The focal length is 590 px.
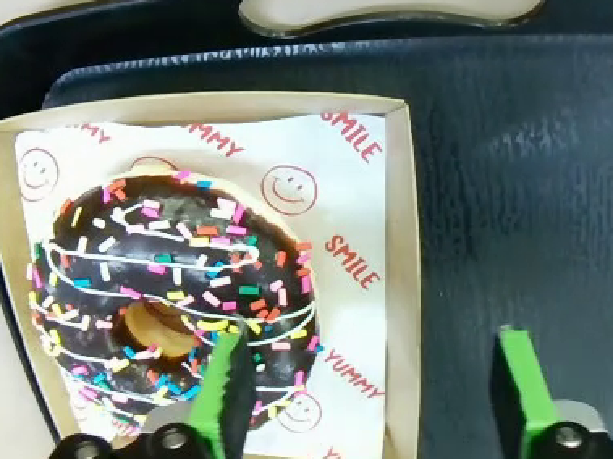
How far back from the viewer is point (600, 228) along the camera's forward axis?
17.8cm

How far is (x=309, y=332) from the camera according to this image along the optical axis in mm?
171

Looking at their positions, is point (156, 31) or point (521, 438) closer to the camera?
point (521, 438)

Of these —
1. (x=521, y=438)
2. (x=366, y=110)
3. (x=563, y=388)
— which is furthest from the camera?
(x=563, y=388)

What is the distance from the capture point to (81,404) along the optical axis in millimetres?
197

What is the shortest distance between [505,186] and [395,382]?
0.073m

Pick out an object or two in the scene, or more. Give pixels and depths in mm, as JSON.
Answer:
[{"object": "black tray", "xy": [602, 201], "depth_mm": 174}, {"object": "boxed sprinkled donut", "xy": [190, 240], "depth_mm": 156}]

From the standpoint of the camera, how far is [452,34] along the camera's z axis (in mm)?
162

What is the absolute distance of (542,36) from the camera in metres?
0.158

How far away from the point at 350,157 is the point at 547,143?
0.209ft

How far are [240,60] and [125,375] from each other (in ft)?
0.342

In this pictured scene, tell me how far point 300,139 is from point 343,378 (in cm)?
8.3

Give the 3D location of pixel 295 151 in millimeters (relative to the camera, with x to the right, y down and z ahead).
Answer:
(-3, -21, 160)

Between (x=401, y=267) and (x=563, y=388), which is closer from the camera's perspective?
(x=401, y=267)

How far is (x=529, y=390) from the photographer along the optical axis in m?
0.110

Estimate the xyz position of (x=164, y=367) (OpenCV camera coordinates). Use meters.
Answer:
(-0.044, 0.042, 0.173)

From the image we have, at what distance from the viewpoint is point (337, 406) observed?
198 millimetres

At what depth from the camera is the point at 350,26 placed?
0.163 metres
